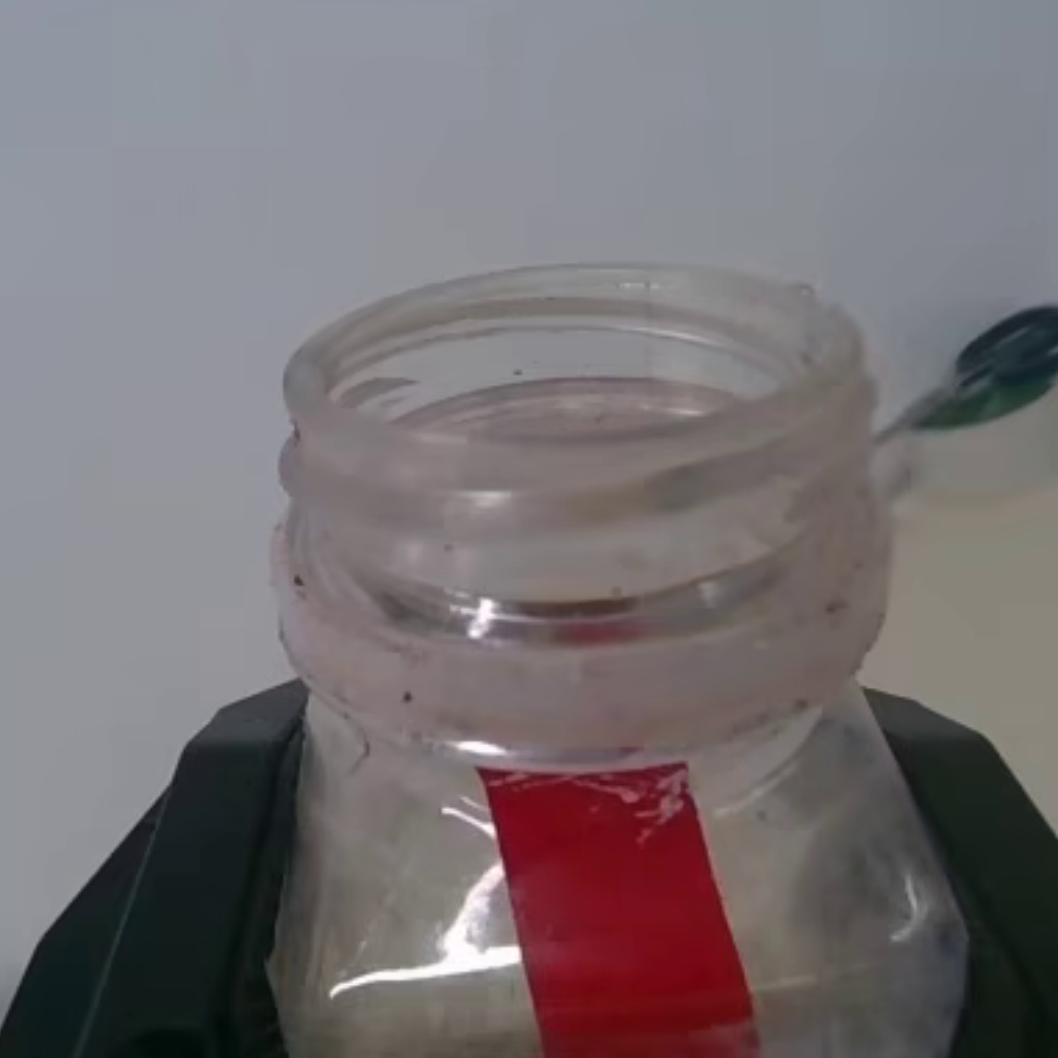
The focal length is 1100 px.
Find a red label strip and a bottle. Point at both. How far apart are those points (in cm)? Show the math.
Red label strip: pixel (623, 865), depth ≈ 6.4 cm
Bottle: pixel (526, 1023), depth ≈ 6.2 cm
Offset across the image ≈ 1.0 cm
Depth offset = 6.4 − 6.2 = 0.2 cm
Distance = √(offset across the image² + depth offset²) = √(1.0² + 0.2²) = 1.0 cm
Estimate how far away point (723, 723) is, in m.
0.066
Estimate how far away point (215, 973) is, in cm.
6.1
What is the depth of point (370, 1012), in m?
0.064
